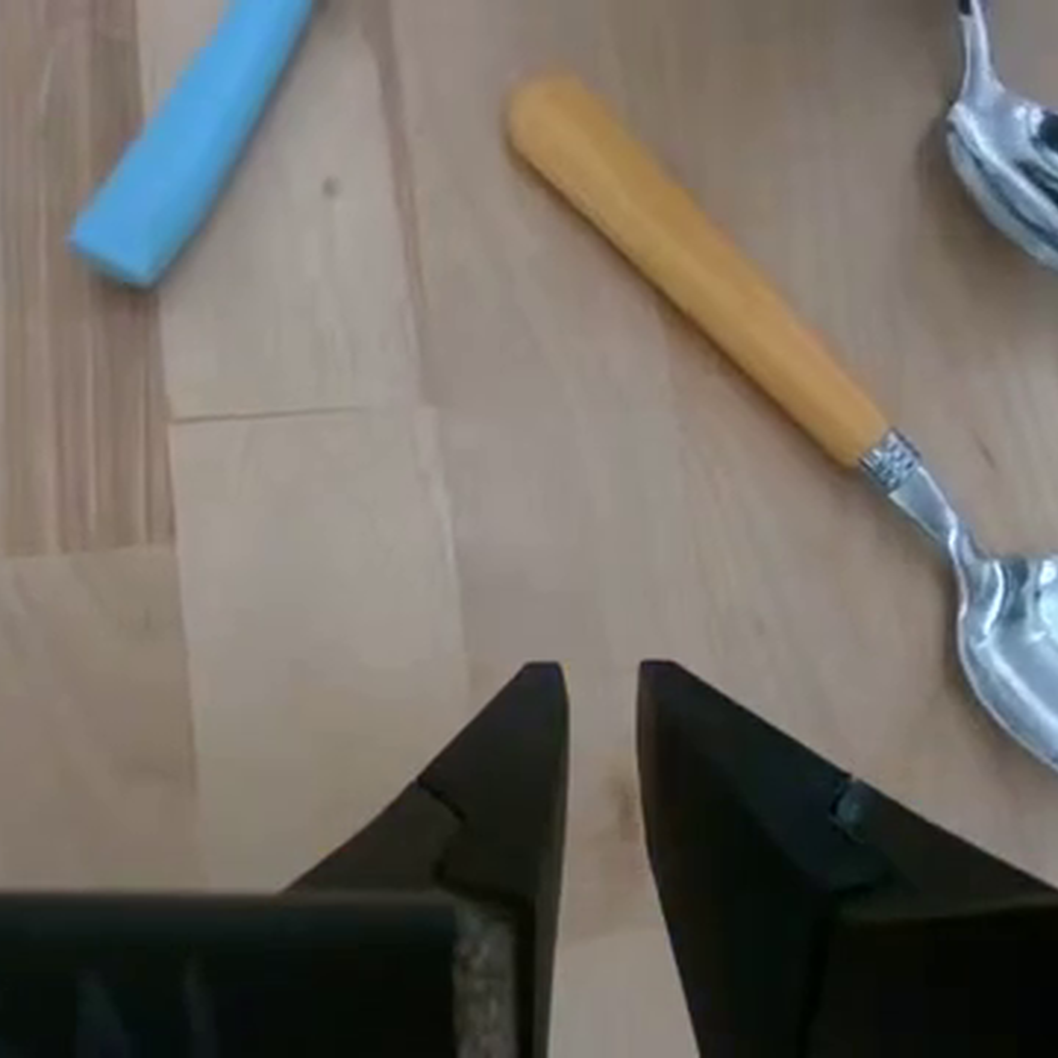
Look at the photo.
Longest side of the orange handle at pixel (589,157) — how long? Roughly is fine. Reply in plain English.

At its longest, the orange handle at pixel (589,157) measures roughly 96 mm.

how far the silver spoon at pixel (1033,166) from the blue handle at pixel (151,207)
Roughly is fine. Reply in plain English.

As the crow flies, the silver spoon at pixel (1033,166) to the blue handle at pixel (151,207) is 171 mm.

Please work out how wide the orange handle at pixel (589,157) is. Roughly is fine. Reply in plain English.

The real width of the orange handle at pixel (589,157) is roughly 15 mm.

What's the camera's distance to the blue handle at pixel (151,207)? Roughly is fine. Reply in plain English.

The blue handle at pixel (151,207) sits 157 mm from the camera.

